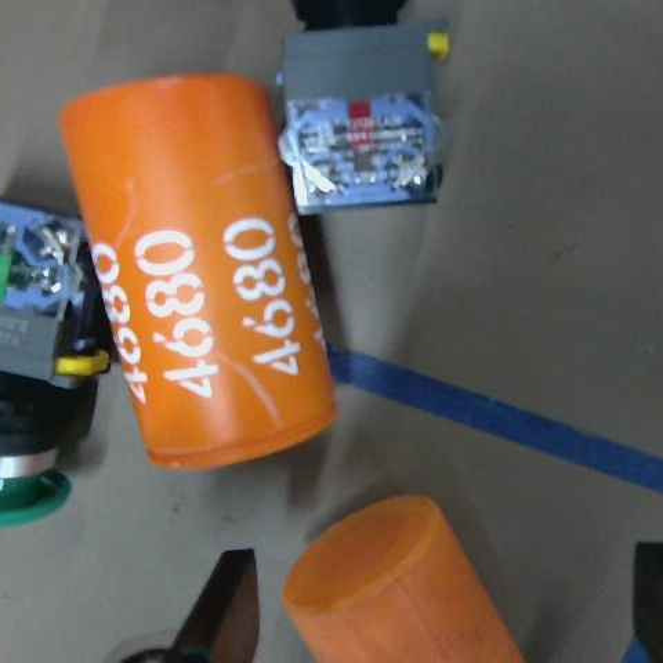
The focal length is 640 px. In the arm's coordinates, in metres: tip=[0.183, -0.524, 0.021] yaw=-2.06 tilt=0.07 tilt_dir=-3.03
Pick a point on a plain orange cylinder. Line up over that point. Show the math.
Plain orange cylinder: at (401, 580)
Spot straight below the gripper: (439, 563)
Error right in the image ≈ -0.010 m
Error up in the image ≈ 0.005 m (as if seen from straight overhead; perspective puts the point's pixel below the landing spot)
Image right, in the arm's axes = (cos(yaw), sin(yaw)) = (cos(-2.06), sin(-2.06)) = (-0.470, -0.883)
Image up, in the arm's axes = (-sin(yaw), cos(yaw)) = (0.883, -0.470)
Move = error right × image right + error up × image up = -0.010 × (-0.470, -0.883) + 0.005 × (0.883, -0.470) = (0.009, 0.006) m
Target = tip + move = (0.183, -0.524) + (0.009, 0.006) = (0.192, -0.518) m
Length of the move = √(0.009² + 0.006²) = 0.011 m
Lined up before the move (within 0.02 m)? 0.011 < 0.02, so yes
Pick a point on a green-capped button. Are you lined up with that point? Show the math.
Green-capped button: at (0, 456)
Spot straight below the gripper: (439, 563)
Error right in the image ≈ -0.099 m
Error up in the image ≈ 0.035 m
Image right, in the arm's axes = (cos(yaw), sin(yaw)) = (cos(-2.06), sin(-2.06)) = (-0.470, -0.883)
Image up, in the arm's axes = (-sin(yaw), cos(yaw)) = (0.883, -0.470)
Move = error right × image right + error up × image up = -0.099 × (-0.470, -0.883) + 0.035 × (0.883, -0.470) = (0.077, 0.071) m
Target = tip + move = (0.183, -0.524) + (0.077, 0.071) = (0.260, -0.453) m
Length of the move = √(0.077² + 0.071²) = 0.105 m
Lined up (within 0.02 m)? 0.105 ≥ 0.02, so no
